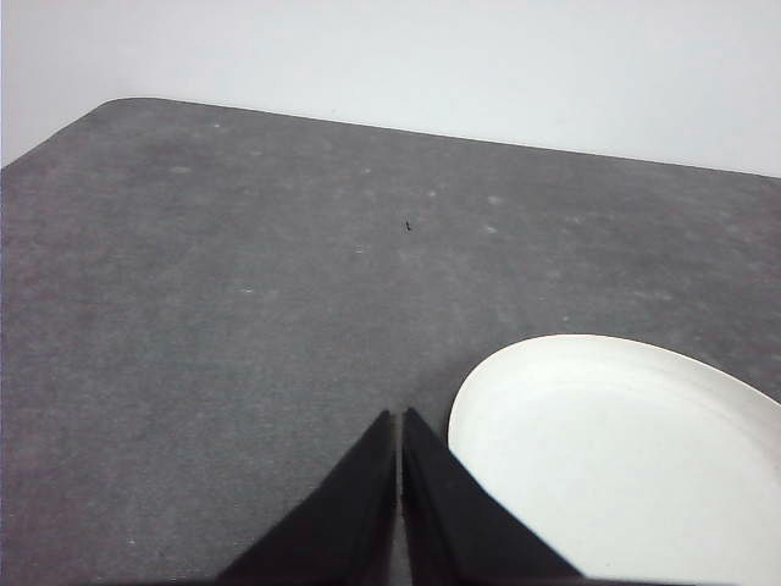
To center on the white plate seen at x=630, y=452, the arm must translate right.
Relative to where the jaws point in the wrist view, the white plate is 108 millimetres down.
